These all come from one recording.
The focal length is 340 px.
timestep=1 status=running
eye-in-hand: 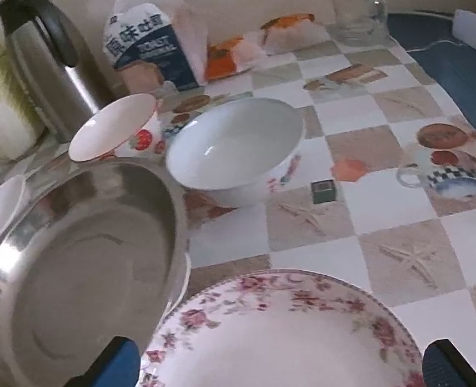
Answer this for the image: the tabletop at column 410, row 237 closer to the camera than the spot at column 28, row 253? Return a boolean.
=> true
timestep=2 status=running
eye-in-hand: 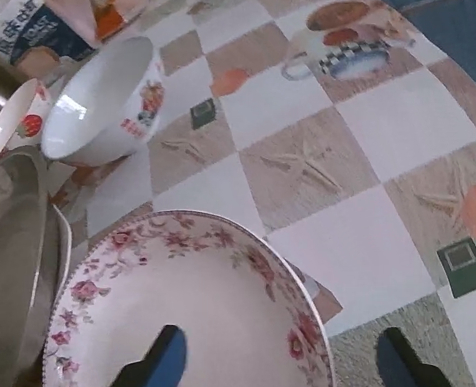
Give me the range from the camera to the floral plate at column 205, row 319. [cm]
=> 16.5
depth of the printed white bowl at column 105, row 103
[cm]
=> 26.6
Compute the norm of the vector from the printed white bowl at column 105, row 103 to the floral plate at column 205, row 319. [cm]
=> 19.7
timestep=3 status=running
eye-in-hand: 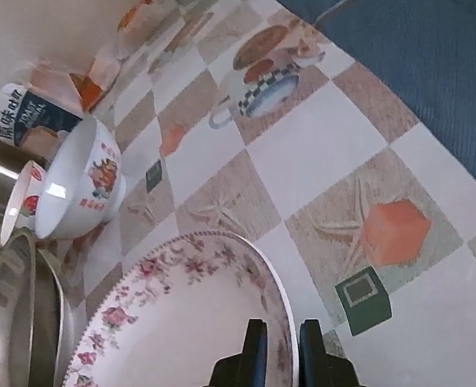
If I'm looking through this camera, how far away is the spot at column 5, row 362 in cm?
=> 30.8
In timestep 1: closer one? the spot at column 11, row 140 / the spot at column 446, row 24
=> spot at column 446, row 24
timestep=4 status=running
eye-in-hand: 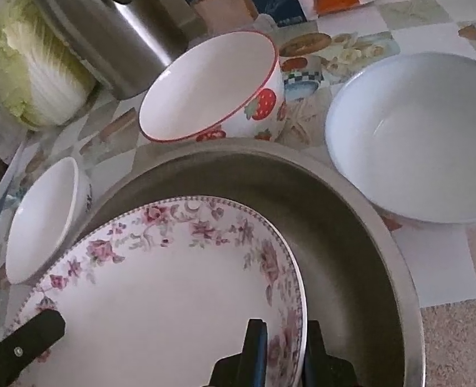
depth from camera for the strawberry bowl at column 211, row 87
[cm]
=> 28.4
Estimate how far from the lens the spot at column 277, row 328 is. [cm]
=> 13.3
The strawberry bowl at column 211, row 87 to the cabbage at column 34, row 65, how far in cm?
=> 28.0
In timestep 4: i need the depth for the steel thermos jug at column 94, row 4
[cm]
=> 32.2
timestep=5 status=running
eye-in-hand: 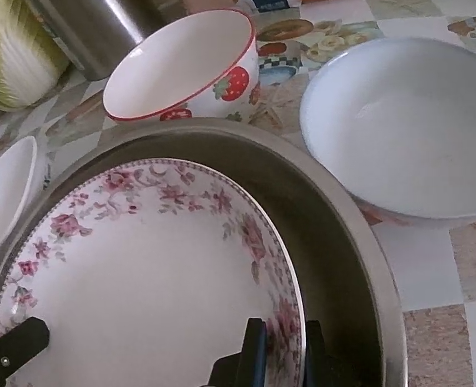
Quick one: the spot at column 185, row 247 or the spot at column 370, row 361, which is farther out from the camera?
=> spot at column 185, row 247
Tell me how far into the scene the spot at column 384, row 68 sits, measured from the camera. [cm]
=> 16.9
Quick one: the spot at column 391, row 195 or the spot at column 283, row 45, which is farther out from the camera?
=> spot at column 283, row 45
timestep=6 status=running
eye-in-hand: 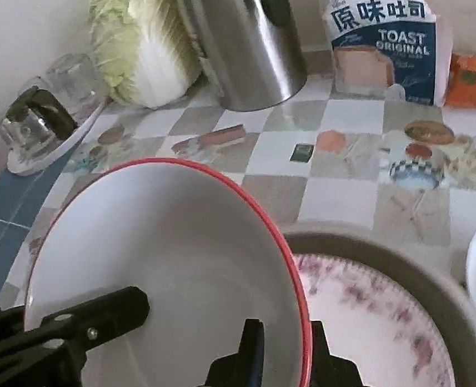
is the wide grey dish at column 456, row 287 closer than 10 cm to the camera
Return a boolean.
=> false
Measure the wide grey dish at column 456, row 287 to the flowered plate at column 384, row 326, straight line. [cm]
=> 5.0
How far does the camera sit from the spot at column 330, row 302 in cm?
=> 20.2
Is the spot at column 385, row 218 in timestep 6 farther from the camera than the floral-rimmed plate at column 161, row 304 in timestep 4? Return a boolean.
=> true
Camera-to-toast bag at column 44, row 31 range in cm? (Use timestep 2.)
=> 36.4
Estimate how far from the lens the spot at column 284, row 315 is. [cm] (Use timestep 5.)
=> 11.6
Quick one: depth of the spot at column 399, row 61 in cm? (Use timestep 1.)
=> 39.6
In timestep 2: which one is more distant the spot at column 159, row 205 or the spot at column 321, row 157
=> spot at column 159, row 205
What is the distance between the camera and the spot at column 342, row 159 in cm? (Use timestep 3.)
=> 16.5
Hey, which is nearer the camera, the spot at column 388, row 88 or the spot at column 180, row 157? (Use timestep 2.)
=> spot at column 388, row 88
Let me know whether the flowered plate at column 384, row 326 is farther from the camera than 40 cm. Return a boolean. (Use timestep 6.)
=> false
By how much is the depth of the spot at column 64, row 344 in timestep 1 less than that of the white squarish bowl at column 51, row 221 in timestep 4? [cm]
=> 9.4
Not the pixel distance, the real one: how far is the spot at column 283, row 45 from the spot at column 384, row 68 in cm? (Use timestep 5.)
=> 13.2
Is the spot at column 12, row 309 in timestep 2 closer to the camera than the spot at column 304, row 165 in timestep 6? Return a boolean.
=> true
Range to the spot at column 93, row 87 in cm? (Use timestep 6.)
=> 59.5
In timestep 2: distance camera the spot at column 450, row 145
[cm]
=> 15.6
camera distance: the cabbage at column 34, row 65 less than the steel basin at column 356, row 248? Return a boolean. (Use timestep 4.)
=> false
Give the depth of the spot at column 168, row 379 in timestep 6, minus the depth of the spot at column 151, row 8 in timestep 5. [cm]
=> -23.1
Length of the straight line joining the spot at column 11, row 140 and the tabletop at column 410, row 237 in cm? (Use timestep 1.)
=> 61.4
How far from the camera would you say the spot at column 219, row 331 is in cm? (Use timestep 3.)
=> 15.8
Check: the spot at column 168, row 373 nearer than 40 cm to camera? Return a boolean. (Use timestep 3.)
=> true
